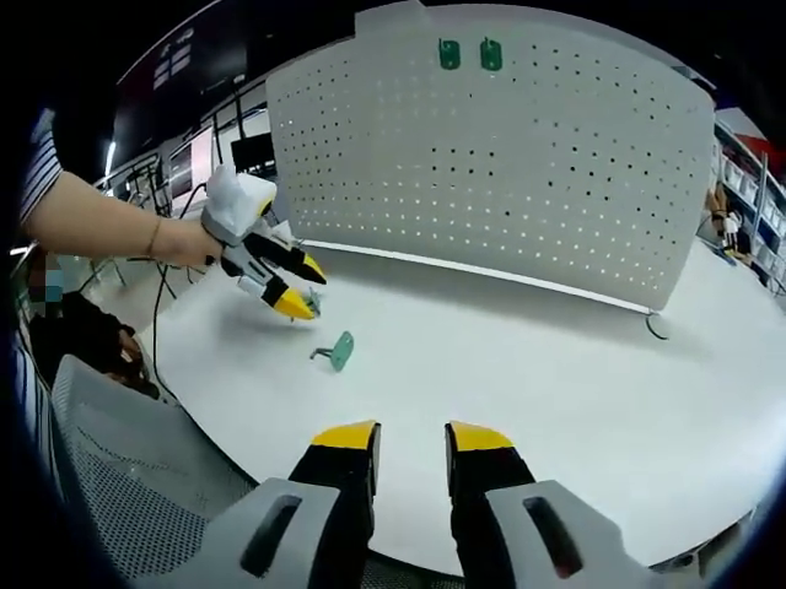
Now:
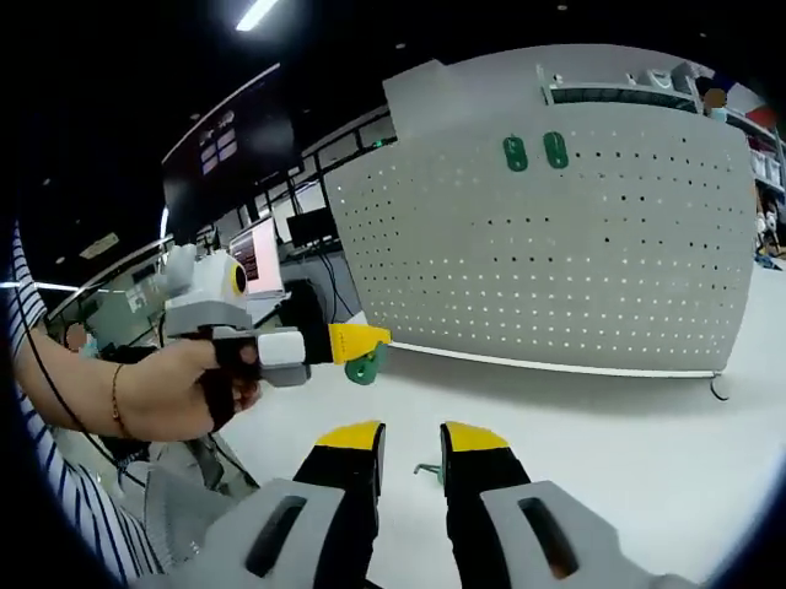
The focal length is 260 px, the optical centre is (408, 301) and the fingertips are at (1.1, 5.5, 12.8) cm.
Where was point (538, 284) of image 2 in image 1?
[474, 186]
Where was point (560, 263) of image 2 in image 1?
[495, 162]
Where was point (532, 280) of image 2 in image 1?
[466, 178]
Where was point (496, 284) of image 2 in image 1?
[431, 188]
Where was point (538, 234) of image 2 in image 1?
[468, 130]
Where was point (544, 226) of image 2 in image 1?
[476, 122]
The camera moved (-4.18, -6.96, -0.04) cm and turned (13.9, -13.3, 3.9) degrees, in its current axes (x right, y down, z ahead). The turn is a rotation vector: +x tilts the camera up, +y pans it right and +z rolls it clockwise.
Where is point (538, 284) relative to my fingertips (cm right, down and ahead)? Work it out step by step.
Match in image 1: (474, 186)
Lens distortion: too large to triangulate
Depth by eye ~ 31.7 cm
Right of the camera ~ 17.4 cm
Down from the camera ~ -2.3 cm
Offset = (right, down, depth) - fingertips = (17.4, -2.3, 31.7) - (1.1, 5.5, 12.8) = (16.3, -7.8, 18.9) cm
Would the fingertips close on that exact spot? no
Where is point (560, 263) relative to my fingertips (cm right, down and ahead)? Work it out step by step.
Match in image 1: (495, 162)
Lens distortion: too large to triangulate
Depth by eye ~ 28.7 cm
Right of the camera ~ 19.3 cm
Down from the camera ~ -4.8 cm
Offset = (right, down, depth) - fingertips = (19.3, -4.8, 28.7) - (1.1, 5.5, 12.8) = (18.2, -10.3, 15.9) cm
Would the fingertips close on that exact spot? no
